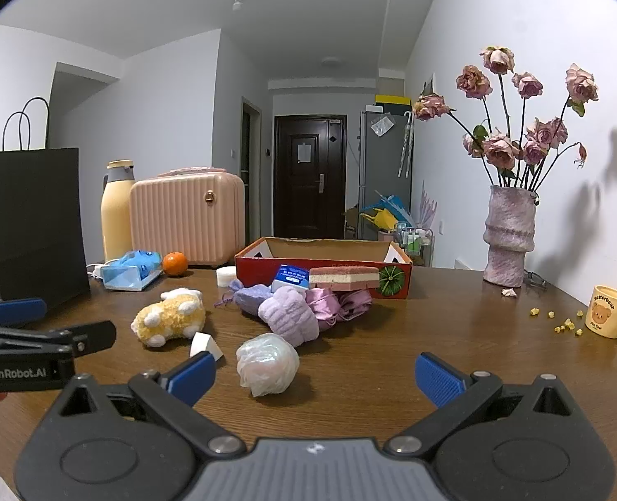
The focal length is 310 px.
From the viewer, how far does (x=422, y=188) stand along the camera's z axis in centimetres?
256.5

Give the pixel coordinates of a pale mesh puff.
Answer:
(268, 363)

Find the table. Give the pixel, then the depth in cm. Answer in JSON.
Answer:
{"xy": [440, 314], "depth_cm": 48.1}

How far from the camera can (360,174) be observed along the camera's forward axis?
3.185 m

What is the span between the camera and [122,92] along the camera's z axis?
2796mm

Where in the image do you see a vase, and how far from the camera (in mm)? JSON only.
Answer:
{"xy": [508, 240], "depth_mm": 605}

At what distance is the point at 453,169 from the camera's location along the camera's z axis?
1.708 m

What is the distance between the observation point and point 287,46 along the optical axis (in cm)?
318.9

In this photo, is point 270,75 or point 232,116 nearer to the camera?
point 232,116

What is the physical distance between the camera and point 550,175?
687mm

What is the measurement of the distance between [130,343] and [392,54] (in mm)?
3759

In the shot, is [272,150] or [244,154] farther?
[272,150]

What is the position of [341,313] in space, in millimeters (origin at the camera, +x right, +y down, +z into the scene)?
(49, 93, 449)

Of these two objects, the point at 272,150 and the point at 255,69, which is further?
the point at 272,150

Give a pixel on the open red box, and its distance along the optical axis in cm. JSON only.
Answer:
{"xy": [266, 265], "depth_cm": 56.4}

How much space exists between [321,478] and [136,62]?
4.072 meters

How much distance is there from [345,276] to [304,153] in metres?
4.804

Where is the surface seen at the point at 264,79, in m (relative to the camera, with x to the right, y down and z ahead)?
(-0.691, -2.680, 4.224)

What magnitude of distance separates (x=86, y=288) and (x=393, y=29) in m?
3.197

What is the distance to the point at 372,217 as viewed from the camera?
293.6 centimetres

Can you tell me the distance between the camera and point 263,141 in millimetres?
4431
